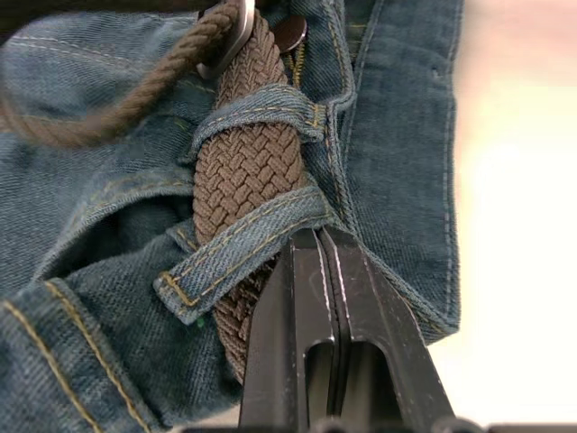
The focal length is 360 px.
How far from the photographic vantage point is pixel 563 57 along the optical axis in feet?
0.621

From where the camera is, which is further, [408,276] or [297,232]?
[408,276]

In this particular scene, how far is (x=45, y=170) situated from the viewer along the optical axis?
0.114 meters

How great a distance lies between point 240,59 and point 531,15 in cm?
19.2

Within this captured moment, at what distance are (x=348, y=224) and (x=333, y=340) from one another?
2.06 inches

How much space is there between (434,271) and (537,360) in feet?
0.162

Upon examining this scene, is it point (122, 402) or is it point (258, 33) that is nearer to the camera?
point (122, 402)

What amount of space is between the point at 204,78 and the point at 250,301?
0.251ft

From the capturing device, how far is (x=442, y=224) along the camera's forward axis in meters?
0.118

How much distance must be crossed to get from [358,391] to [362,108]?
0.104m

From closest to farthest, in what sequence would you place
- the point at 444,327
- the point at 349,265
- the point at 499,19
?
the point at 349,265 → the point at 444,327 → the point at 499,19

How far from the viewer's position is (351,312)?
6.3 cm

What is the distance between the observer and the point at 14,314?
0.068 meters

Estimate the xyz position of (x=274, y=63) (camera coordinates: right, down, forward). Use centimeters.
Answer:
(-0.4, -4.5, 10.6)

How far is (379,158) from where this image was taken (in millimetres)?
128

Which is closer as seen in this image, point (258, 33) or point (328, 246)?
point (328, 246)

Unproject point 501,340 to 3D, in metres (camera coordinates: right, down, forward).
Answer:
(0.070, 0.042, 0.118)

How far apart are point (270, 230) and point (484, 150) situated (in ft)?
0.370

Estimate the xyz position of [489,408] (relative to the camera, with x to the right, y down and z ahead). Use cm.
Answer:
(6.2, 6.0, 11.0)

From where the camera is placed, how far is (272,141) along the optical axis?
9.5 cm

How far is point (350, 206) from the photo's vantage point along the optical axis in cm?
10.9

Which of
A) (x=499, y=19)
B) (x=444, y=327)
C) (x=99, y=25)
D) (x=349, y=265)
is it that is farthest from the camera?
(x=499, y=19)

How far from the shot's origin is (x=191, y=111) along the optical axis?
115 mm
